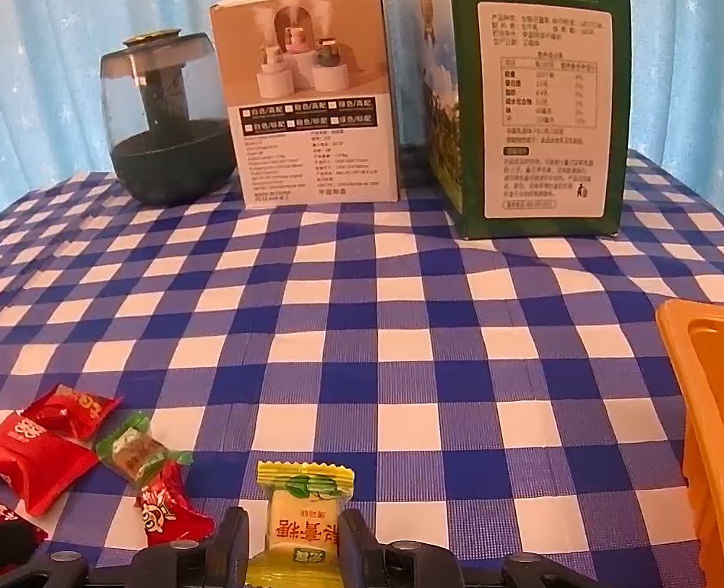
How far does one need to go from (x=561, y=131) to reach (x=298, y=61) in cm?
20.1

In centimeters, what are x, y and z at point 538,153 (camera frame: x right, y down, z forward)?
(12.1, -9.9, 34.9)

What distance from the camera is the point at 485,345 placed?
280 millimetres

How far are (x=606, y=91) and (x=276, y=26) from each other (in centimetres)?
24.3

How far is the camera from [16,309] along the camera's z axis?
350mm

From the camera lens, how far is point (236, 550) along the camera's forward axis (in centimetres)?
9.8

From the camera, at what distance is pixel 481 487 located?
0.675ft

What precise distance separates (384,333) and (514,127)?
168 mm

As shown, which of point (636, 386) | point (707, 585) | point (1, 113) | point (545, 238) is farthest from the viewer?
point (1, 113)

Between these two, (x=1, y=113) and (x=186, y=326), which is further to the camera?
(x=1, y=113)

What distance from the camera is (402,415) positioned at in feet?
0.795

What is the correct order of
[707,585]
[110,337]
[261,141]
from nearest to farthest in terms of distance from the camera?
[707,585] → [110,337] → [261,141]

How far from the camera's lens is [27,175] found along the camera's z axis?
35.33 inches

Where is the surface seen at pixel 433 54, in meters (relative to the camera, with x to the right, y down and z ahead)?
(0.057, -0.179, 0.373)

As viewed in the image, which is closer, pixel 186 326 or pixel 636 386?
pixel 636 386

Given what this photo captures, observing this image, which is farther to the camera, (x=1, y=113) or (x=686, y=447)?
(x=1, y=113)

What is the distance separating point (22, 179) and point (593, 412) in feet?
3.569

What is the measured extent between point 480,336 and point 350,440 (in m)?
0.097

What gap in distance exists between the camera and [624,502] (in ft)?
0.636

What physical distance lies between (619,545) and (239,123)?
398 millimetres

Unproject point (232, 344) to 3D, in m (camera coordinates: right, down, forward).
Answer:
(-0.071, 0.027, 0.293)

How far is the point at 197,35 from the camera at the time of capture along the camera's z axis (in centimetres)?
44.9

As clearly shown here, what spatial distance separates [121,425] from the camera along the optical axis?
0.761ft
